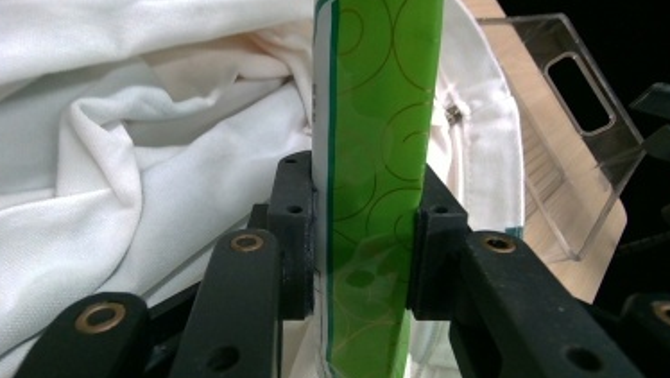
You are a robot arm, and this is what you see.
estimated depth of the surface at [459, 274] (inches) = 3.2
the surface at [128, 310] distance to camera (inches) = 2.4
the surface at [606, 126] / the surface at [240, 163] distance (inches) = 15.3
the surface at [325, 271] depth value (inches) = 3.6
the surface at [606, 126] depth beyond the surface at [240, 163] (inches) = 8.5
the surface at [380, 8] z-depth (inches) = 2.8
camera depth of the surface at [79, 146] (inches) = 5.5
